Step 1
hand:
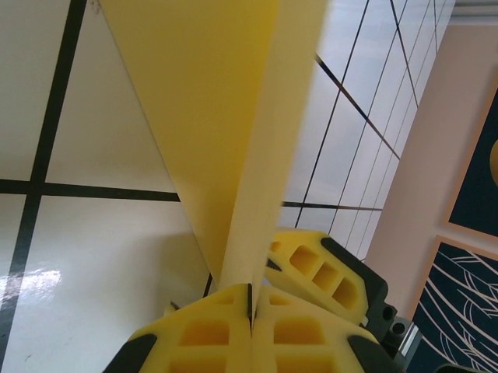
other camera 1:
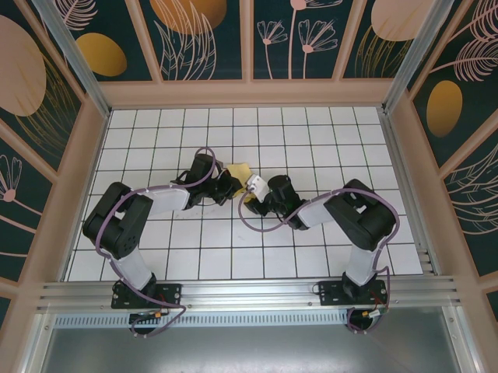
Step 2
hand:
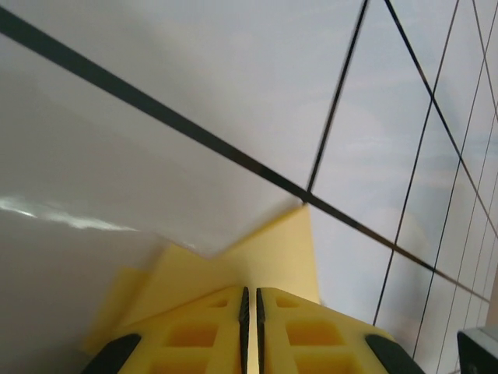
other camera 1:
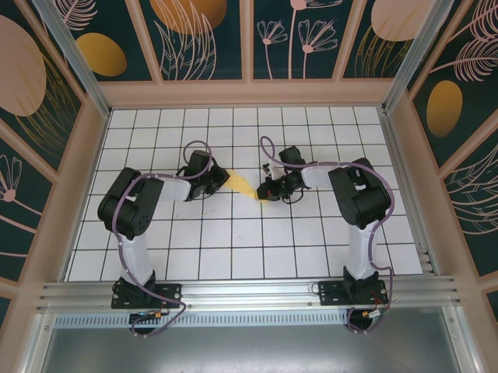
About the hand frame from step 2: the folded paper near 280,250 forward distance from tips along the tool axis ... 18 millimeters
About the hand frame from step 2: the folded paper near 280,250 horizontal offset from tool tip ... right 10 millimeters
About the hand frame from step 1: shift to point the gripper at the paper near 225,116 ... left 12 millimeters / up 38 millimeters
